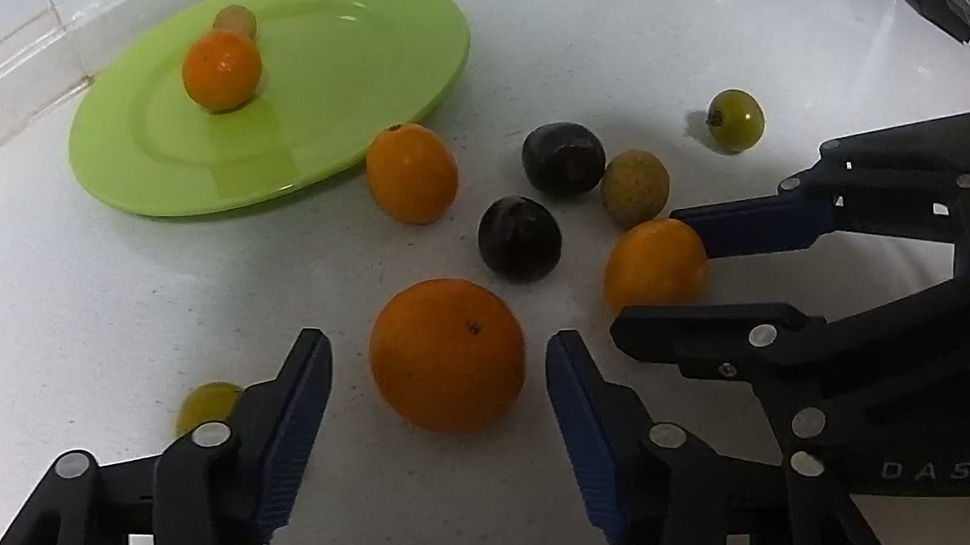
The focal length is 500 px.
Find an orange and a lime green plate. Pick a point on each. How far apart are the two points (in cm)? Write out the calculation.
Orange: pixel (446, 349), depth ≈ 10.7 cm
Lime green plate: pixel (361, 53), depth ≈ 24.9 cm
Difference across the image ≈ 12.2 cm
Depth difference = 24.9 − 10.7 = 14.2 cm
Distance = √(difference across the image² + depth difference²) = √(12.2² + 14.2²) = 18.7 cm
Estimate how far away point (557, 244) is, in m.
0.15
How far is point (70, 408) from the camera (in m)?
0.13
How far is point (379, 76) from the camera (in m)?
0.23
